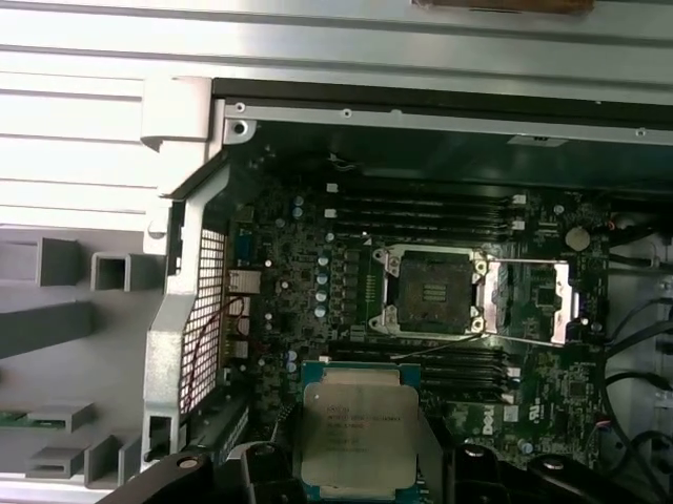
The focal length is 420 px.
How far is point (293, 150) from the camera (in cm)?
28.0
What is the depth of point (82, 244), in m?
0.36
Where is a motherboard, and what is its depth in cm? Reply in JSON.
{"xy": [468, 284], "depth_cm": 33.6}
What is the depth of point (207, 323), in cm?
27.2
